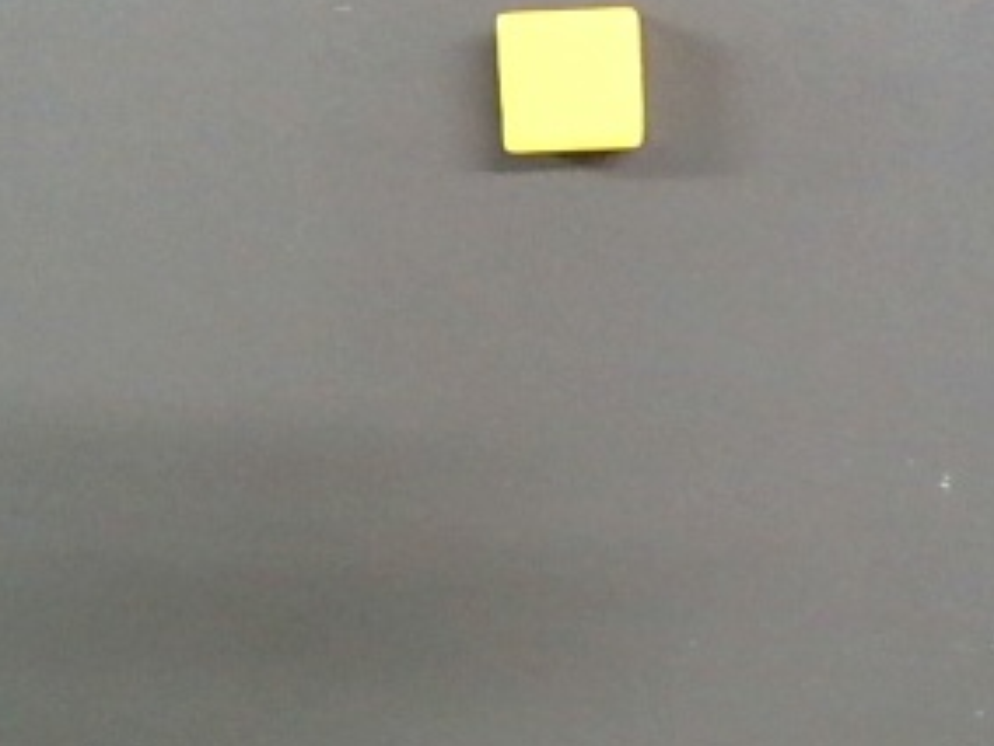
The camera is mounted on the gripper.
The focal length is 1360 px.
object width the block (cm)	5.0
